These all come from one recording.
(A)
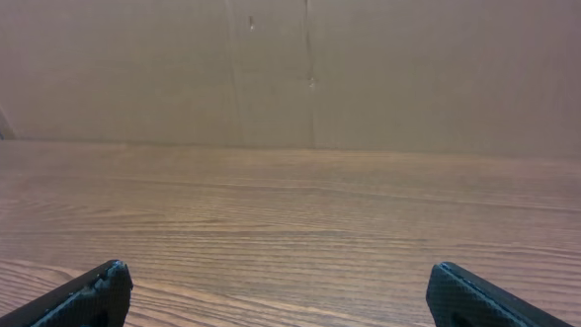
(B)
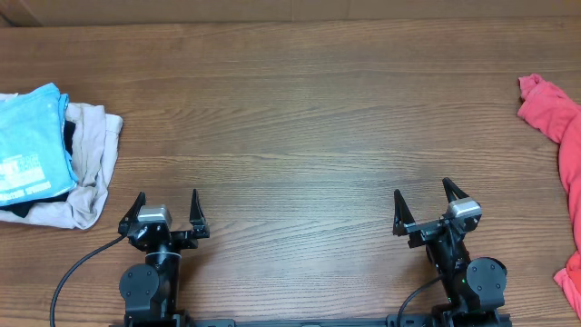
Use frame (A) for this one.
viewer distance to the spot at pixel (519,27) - 47.7 cm
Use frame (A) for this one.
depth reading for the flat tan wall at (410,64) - 53.3 cm
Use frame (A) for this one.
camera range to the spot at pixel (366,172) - 54.3 cm
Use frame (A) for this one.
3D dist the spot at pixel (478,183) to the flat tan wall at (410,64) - 21.7 cm
